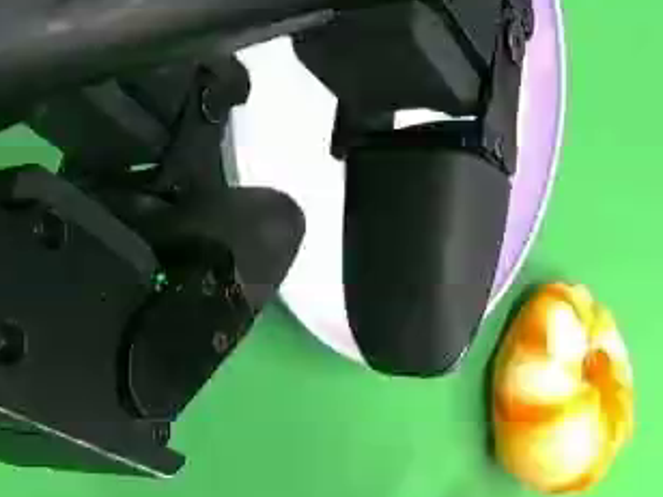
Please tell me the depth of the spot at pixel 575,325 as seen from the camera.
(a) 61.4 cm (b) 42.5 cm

b

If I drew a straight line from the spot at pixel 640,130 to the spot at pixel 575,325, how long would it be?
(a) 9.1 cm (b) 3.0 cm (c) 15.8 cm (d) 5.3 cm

c

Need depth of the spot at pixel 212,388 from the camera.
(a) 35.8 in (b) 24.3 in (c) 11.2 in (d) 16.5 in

c

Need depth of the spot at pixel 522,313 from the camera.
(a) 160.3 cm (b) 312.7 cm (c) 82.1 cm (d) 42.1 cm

d

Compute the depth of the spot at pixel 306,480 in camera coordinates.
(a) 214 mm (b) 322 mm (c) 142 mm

b

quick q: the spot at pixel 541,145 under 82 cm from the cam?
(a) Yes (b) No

a

